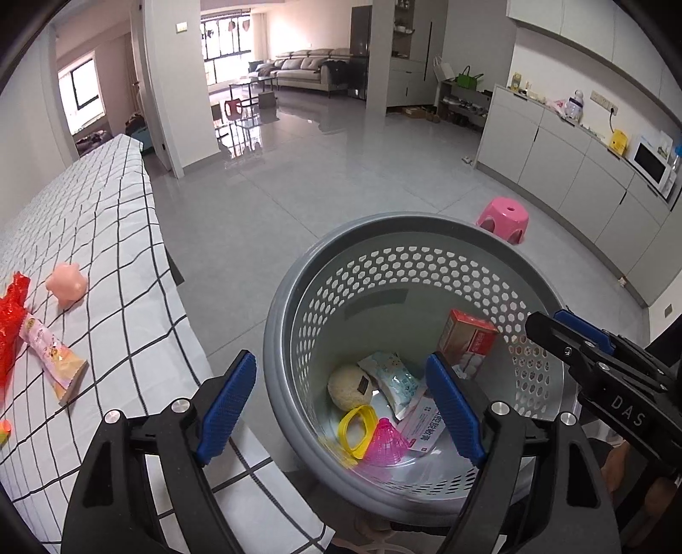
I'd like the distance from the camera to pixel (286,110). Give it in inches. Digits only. 115.5
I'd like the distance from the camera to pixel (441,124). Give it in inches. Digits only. 109.0
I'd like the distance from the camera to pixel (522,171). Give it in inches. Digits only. 62.1
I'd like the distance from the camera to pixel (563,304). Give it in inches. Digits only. 7.0
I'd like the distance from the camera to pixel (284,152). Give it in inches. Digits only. 76.8
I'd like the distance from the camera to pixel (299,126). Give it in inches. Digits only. 95.5
